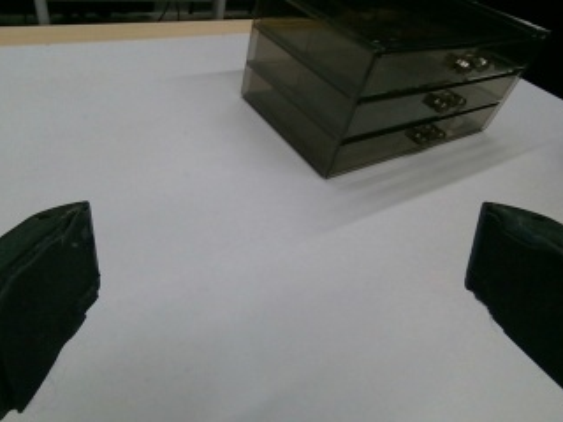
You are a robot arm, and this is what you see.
> Which is nearer in depth, point column 458, row 329 or point column 326, row 43?
point column 458, row 329
> Taking point column 190, row 234 as the closer one, how much farther is point column 69, row 80? Answer in inches.
3.7 inches
> Given point column 467, row 238 and point column 148, row 254, return the one farther from the camera.
point column 467, row 238
> What's the depth of point column 259, row 224 in this frame? Answer in inches.
10.0 inches
